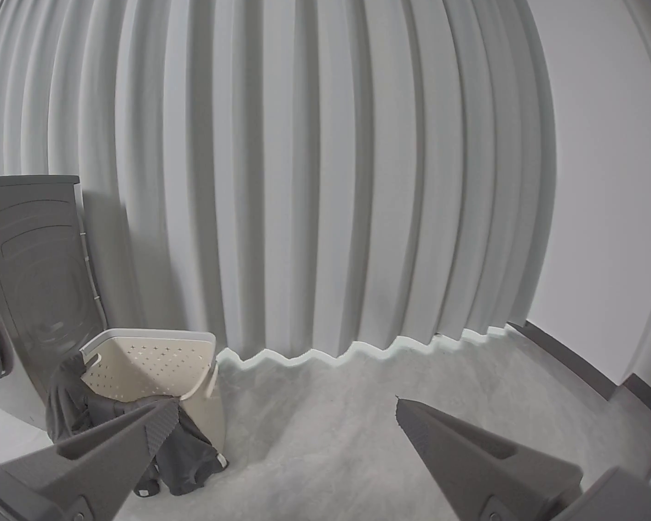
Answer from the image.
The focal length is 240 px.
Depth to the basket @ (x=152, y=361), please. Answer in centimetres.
55.2 centimetres
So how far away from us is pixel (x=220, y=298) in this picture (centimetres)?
93.1 centimetres
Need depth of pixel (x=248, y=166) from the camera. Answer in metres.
0.798 metres
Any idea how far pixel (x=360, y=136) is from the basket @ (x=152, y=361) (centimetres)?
103.6 centimetres
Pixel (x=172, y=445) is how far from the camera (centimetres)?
31.9 centimetres
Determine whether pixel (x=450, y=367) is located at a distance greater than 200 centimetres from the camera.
no
